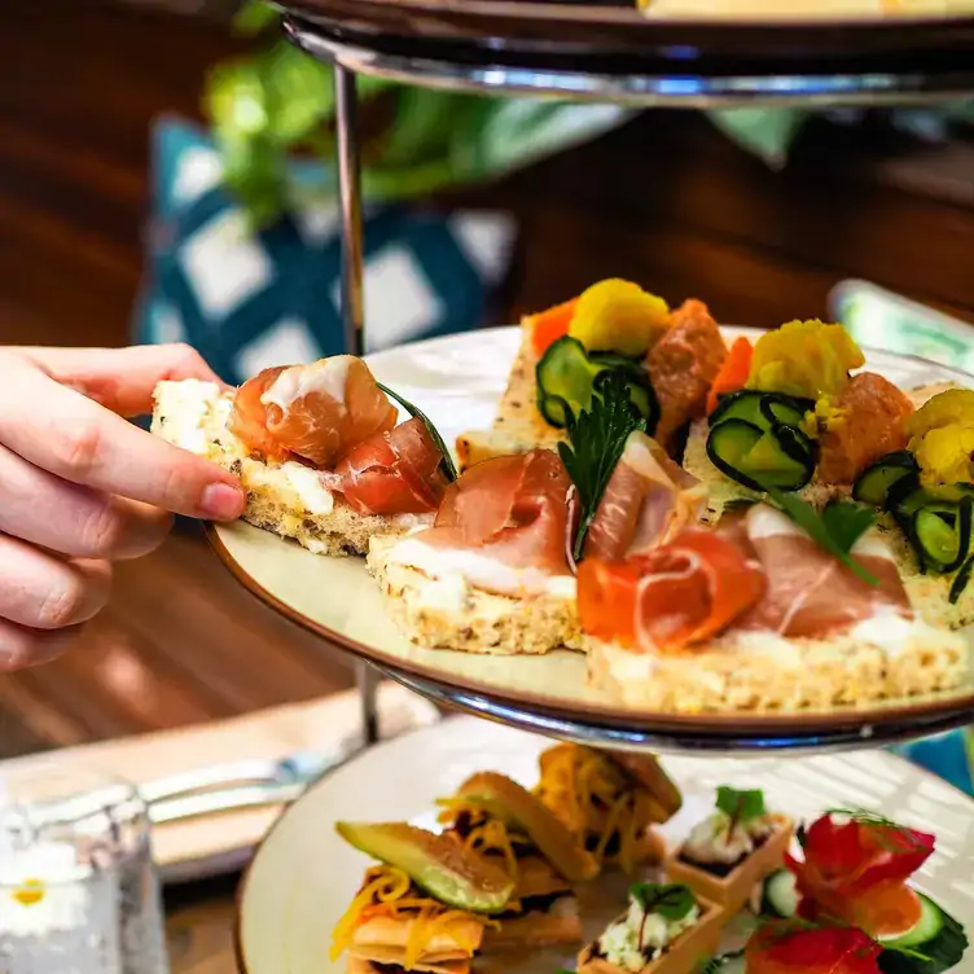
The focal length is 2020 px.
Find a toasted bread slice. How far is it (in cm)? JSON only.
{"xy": [782, 674], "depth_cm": 44.3}
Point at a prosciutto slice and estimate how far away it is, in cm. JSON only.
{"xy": [814, 579], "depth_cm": 46.6}
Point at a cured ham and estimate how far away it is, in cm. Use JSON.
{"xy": [668, 593], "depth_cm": 45.6}
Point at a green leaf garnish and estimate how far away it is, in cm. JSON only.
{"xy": [599, 447], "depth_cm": 48.3}
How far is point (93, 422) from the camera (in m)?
0.483
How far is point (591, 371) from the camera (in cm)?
57.9
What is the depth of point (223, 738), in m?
0.702
